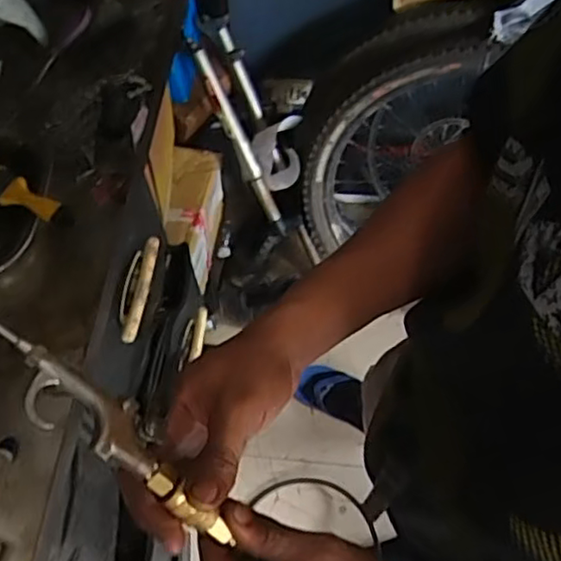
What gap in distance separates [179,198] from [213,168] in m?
0.101

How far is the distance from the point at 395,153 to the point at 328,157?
397mm

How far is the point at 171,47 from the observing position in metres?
0.863

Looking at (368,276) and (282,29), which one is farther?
(282,29)

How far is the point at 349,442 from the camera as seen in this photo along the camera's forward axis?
1.427 m

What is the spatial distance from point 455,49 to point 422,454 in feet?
2.868

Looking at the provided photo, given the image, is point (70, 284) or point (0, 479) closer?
point (0, 479)

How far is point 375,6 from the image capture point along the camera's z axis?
52.30 inches

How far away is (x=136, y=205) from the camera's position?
0.920m

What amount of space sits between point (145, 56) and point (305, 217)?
675mm

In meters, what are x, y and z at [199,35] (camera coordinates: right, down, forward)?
(-0.163, -0.494, 1.282)

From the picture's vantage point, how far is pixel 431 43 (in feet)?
3.928

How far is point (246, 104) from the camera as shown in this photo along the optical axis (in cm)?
142.4

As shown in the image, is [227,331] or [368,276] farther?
[227,331]

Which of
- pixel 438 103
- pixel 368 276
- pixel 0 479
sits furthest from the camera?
pixel 438 103

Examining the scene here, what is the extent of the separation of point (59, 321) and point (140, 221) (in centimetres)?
31.8

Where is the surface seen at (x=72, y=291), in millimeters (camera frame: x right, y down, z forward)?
(-213, 11, 663)

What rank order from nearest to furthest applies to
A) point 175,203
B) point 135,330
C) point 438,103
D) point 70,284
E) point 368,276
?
1. point 368,276
2. point 70,284
3. point 135,330
4. point 175,203
5. point 438,103

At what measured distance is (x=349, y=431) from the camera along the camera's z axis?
143.5 cm

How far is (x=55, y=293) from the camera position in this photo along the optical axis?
0.655 m

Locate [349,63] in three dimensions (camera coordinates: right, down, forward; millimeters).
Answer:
(134, -425, 1243)

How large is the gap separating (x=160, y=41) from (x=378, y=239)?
1.797 ft

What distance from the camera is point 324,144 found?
1.296 metres
